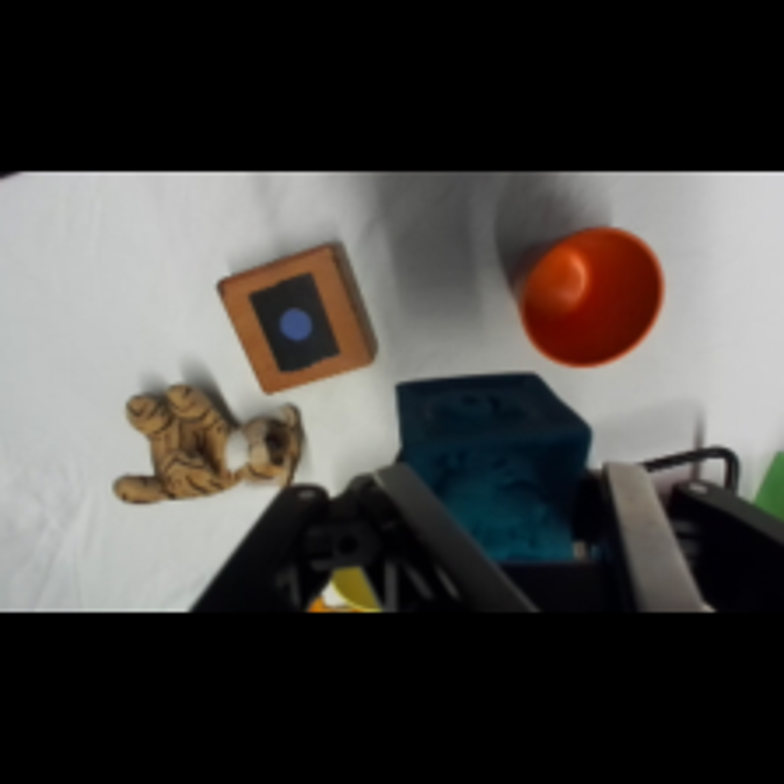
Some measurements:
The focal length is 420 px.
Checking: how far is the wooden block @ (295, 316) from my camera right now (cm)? It's roughly 29.0cm from the lens.
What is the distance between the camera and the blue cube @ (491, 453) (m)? Roughly 0.121m.
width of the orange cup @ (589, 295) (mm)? Approximately 87mm.
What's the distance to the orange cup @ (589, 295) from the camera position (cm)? I'd estimate 29.8cm.
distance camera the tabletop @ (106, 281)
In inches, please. Approximately 12.8in.
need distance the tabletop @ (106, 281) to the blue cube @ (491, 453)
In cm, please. I'd say 34.0cm.
